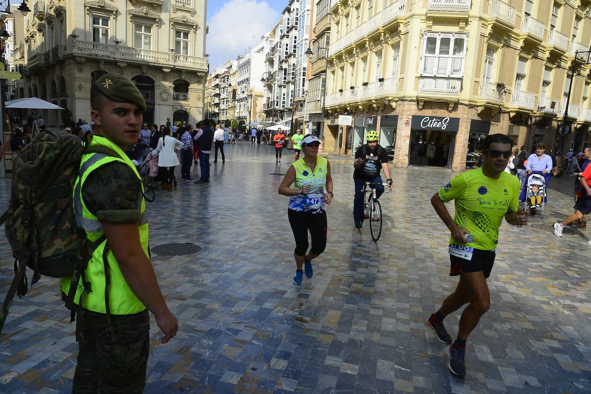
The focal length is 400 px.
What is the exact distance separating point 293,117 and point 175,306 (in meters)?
47.9

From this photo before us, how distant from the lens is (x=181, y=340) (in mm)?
3525

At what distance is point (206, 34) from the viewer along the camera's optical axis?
3731cm

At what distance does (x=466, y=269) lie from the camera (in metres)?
3.21

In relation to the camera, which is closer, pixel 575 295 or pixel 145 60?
pixel 575 295

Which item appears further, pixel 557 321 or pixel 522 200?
pixel 522 200

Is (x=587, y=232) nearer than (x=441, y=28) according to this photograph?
Yes

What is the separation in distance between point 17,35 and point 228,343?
260 feet

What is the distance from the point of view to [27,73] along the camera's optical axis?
4500 centimetres

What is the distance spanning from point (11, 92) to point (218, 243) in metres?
64.9

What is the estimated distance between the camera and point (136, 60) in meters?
33.0

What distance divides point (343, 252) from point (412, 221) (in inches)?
130

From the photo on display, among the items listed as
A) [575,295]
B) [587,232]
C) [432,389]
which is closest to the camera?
[432,389]

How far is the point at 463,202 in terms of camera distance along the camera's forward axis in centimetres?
337

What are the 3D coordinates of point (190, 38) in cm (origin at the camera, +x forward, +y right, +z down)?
(3547, -930, -1409)

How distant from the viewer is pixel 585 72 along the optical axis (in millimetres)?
32969

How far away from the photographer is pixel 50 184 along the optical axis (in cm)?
165

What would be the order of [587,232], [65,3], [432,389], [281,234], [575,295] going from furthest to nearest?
[65,3], [587,232], [281,234], [575,295], [432,389]

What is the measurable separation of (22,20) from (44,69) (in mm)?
34551

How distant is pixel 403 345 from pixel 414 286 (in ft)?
5.15

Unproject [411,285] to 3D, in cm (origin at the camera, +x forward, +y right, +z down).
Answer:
(515, 150, 114)

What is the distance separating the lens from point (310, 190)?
474 centimetres

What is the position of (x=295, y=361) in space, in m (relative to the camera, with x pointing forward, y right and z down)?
(3.30, 0.00, 1.36)
